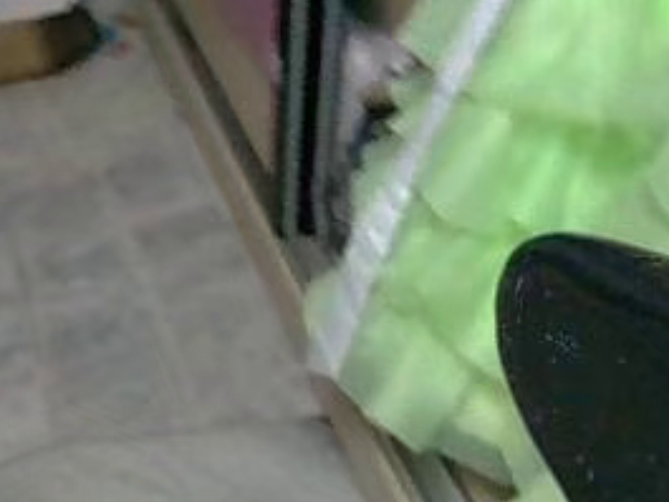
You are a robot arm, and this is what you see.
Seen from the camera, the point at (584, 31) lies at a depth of 0.747 m.
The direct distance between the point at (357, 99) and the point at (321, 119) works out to 0.053 m.
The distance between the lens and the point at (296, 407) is 1.115 m.
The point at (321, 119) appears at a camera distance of 1.096 m.
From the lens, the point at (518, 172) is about 0.780 m away.
